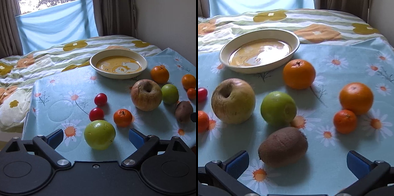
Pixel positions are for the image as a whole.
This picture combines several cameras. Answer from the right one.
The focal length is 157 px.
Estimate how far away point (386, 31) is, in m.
0.969
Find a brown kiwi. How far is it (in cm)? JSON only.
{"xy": [283, 146], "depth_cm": 18.8}
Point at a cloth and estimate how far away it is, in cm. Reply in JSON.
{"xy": [369, 70], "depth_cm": 33.5}
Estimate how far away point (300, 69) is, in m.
0.264
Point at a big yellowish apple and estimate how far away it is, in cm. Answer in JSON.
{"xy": [233, 100], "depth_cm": 20.7}
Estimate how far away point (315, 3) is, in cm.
127.2
